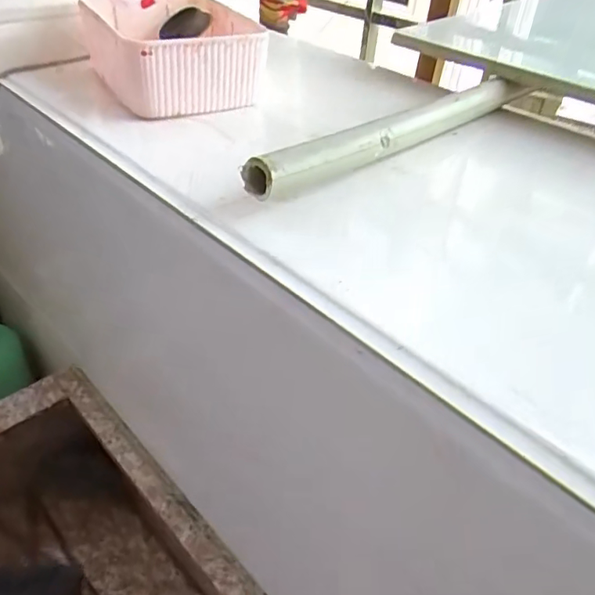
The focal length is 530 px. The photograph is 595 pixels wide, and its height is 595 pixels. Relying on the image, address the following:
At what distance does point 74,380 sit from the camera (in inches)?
21.35

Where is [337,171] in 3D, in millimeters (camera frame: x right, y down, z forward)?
(20, -64, 266)

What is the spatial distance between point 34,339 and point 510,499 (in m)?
0.67

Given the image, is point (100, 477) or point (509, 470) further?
point (100, 477)

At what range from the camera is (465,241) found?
1.209 ft

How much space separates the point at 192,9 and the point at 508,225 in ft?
0.90

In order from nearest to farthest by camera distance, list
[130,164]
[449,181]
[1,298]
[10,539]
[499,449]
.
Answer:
[499,449] < [130,164] < [449,181] < [10,539] < [1,298]

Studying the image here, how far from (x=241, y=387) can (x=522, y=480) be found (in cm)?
16.0

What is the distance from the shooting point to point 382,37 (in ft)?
3.27

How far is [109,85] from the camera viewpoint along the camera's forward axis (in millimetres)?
349

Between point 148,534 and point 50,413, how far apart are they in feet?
0.54

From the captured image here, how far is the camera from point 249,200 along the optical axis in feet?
0.83

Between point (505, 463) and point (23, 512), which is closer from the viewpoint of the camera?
point (505, 463)

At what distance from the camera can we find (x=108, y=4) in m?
0.38

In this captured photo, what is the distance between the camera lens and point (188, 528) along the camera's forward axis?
0.44 meters

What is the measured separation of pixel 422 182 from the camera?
12.60 inches

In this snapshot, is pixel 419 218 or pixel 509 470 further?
pixel 419 218

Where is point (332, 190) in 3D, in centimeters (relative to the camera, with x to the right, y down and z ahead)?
(1.8, -5.6, 27.4)

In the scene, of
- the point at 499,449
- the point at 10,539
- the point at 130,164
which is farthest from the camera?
the point at 10,539

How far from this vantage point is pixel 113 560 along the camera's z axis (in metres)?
0.53

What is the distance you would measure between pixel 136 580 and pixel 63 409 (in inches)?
7.13

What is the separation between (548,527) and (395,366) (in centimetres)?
6.7

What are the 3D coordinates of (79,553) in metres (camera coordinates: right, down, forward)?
(-0.217, 0.255, 0.523)
